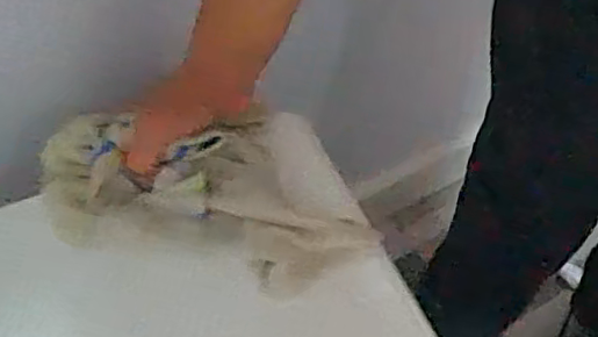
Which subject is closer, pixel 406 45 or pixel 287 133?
pixel 287 133

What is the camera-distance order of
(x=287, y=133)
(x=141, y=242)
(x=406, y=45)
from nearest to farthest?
(x=141, y=242) → (x=287, y=133) → (x=406, y=45)

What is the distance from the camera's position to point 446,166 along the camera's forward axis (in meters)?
0.832

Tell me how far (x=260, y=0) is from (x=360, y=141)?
32.2cm

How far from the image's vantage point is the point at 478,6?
80.3cm

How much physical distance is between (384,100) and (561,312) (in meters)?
0.406

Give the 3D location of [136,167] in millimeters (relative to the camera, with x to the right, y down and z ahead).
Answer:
(-117, 0, 502)

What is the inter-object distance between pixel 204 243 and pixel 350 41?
1.231 feet

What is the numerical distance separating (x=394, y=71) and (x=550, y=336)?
1.442ft

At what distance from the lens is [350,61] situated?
2.589 ft

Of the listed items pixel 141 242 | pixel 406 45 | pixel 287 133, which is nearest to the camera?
pixel 141 242

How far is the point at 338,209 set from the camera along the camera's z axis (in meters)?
0.544

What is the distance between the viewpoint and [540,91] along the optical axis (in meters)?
0.588

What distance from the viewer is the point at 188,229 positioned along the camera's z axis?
1.600 ft

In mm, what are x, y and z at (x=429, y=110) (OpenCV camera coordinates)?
(153, -67, 819)

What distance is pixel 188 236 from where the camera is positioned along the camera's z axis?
48.7cm

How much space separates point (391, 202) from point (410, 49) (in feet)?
0.585

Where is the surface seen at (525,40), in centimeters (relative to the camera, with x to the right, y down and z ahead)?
(18.8, -10.7, 57.9)

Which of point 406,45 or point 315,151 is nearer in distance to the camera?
point 315,151

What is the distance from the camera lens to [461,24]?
80.7cm

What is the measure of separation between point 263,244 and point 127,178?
109 millimetres

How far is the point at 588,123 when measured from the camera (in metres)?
0.588

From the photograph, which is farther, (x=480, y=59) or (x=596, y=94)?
(x=480, y=59)
